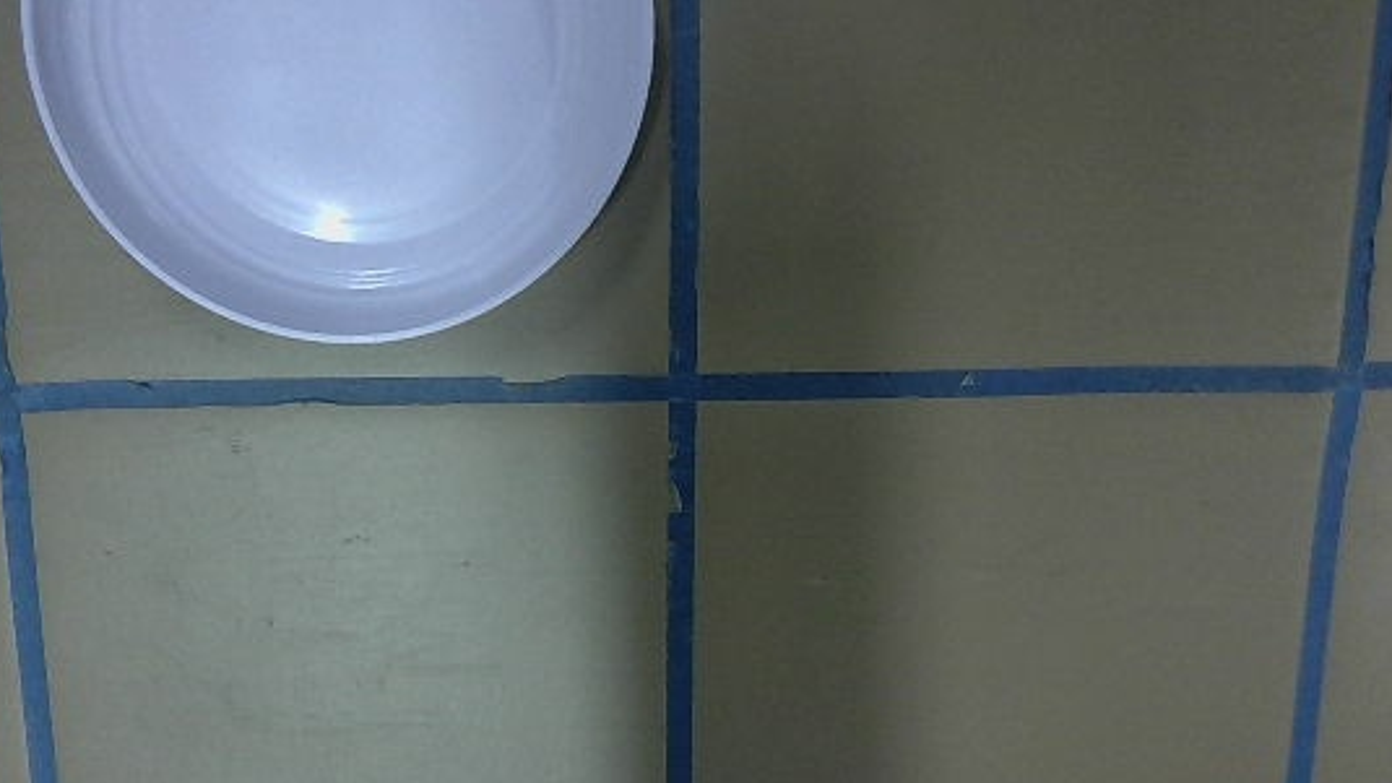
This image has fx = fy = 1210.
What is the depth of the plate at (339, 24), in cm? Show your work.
Physical size: about 19.9 cm
Edges: (29, 65), (649, 65)
Apparent size = 649 - 29 = 620 px
Depth = focal length * physical size / apparent size = 1210 * 19.9 / 620 = 38.8 cm
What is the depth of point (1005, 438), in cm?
44.0
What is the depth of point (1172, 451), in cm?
44.2
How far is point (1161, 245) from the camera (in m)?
0.427
